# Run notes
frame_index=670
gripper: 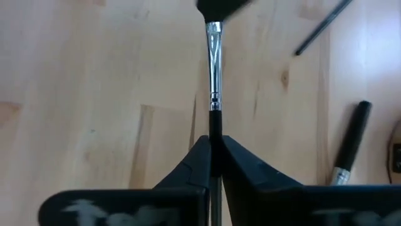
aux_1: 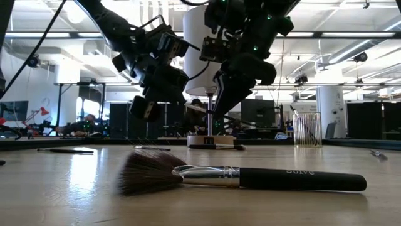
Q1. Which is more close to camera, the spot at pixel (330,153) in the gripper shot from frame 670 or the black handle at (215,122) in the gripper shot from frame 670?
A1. The black handle at (215,122) in the gripper shot from frame 670

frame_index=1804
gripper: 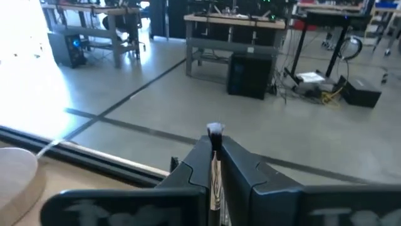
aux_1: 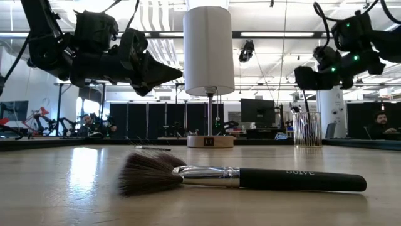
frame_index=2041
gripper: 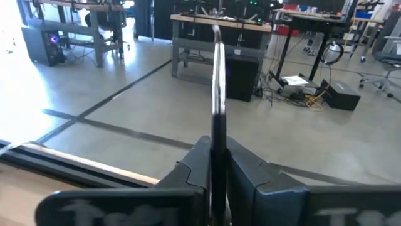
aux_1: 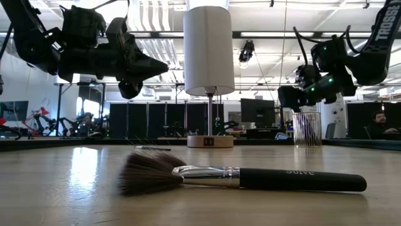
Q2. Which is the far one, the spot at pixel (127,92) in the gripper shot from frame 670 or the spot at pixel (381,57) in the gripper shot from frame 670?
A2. The spot at pixel (381,57) in the gripper shot from frame 670

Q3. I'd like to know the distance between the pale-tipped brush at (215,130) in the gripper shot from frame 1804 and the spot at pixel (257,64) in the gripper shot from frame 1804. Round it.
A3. 2.47 m

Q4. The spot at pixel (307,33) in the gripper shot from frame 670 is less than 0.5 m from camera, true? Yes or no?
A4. Yes

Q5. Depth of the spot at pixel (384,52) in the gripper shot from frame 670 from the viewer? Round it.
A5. 0.21 m

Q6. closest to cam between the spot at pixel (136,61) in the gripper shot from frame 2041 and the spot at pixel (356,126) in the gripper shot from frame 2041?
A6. The spot at pixel (356,126) in the gripper shot from frame 2041

